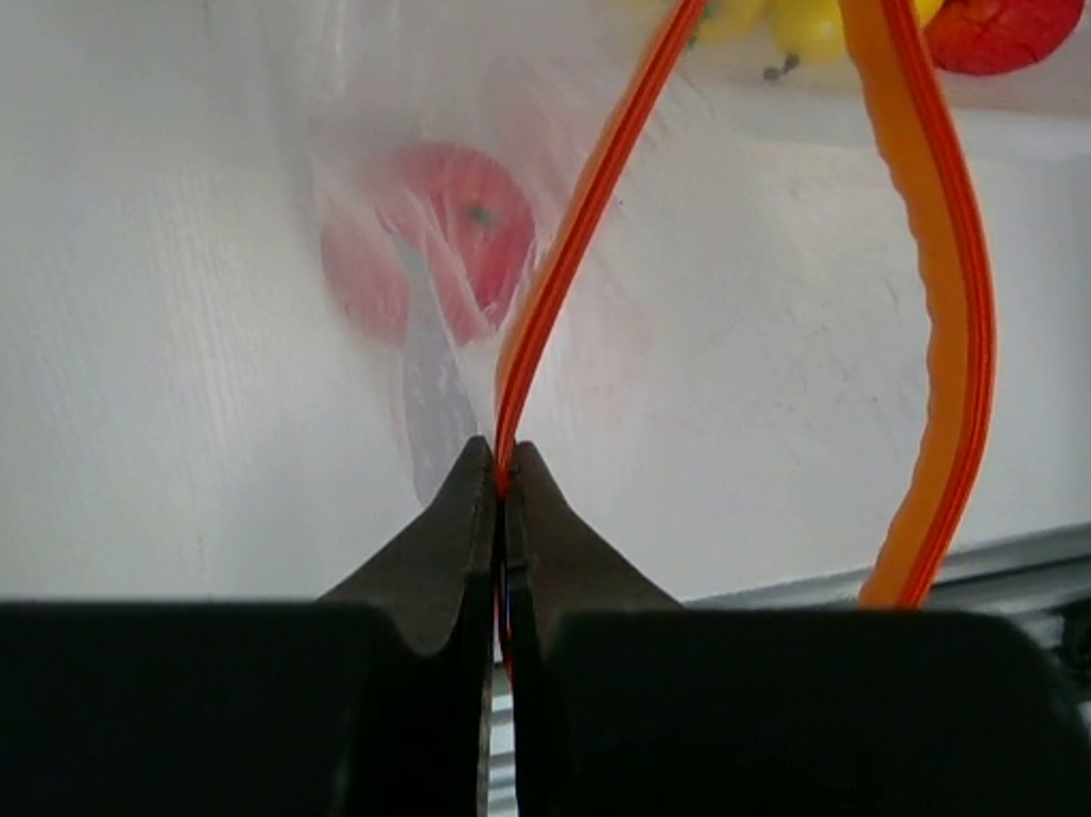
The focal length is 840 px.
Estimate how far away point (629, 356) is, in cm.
41.2
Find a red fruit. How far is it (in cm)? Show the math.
Location: (997, 24)
Edges: (936, 15), (1077, 25)
Size in the image = √((1077 − 936)² + (25 − 15)²) = 141 px
Actual size ≈ 5.7 cm
Depth = focal length × actual size / size in the image = 840 × 5.7 / 141 = 34.0 cm
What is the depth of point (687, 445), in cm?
43.2
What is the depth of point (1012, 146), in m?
0.301
